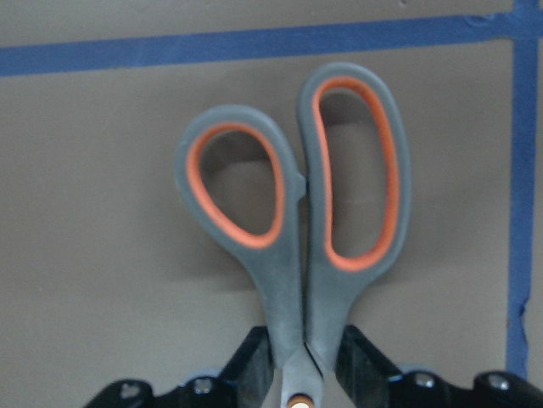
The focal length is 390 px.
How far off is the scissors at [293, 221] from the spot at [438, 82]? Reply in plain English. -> About 7.4 cm, straight-line.
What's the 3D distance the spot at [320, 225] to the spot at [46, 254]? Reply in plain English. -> Close to 10.5 cm.
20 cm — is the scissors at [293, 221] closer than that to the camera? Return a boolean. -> True
